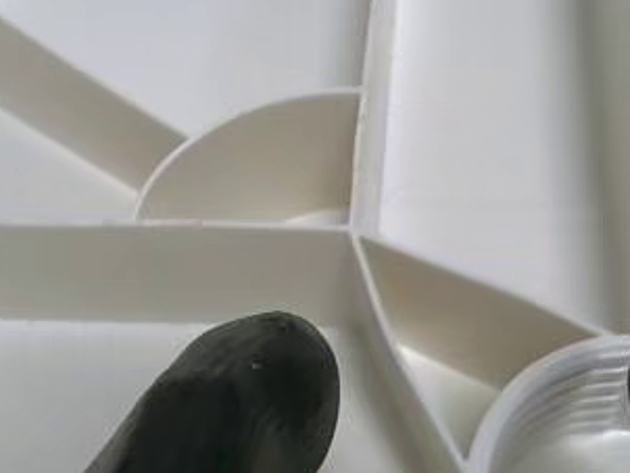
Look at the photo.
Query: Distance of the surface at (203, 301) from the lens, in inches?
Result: 5.7
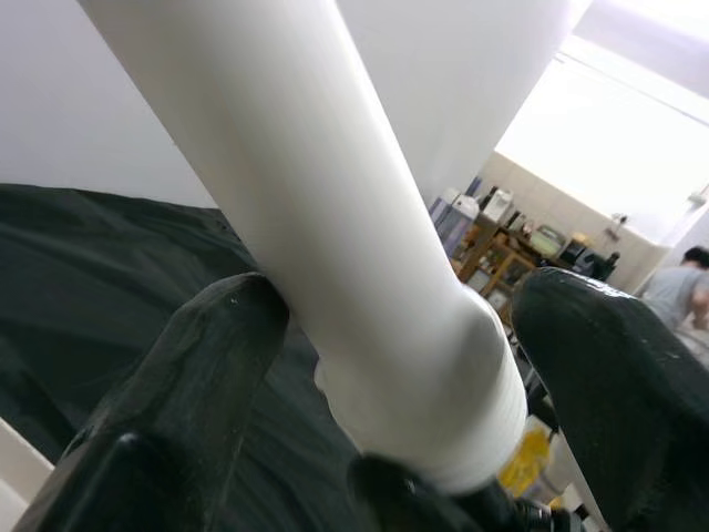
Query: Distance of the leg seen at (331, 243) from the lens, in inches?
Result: 3.1
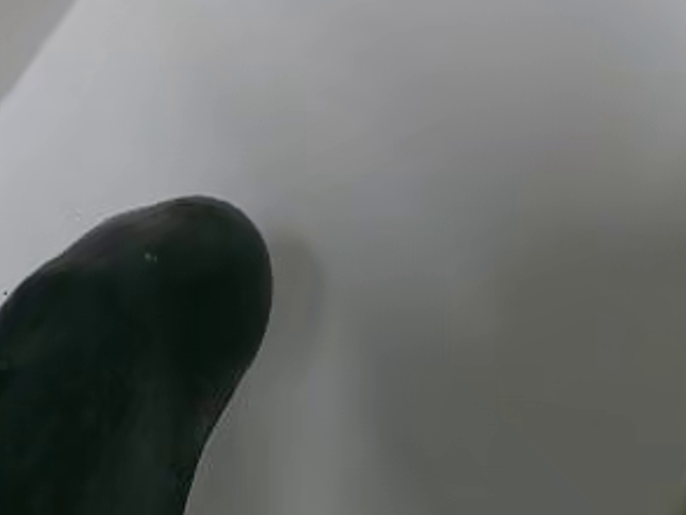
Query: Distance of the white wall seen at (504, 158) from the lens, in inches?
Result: 4.6
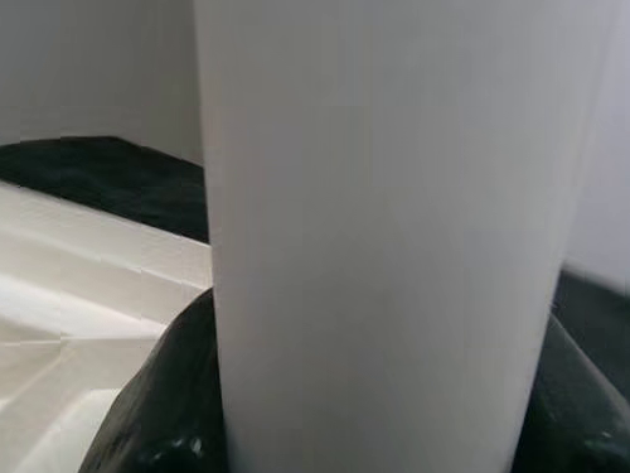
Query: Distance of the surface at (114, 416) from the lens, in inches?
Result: 2.4
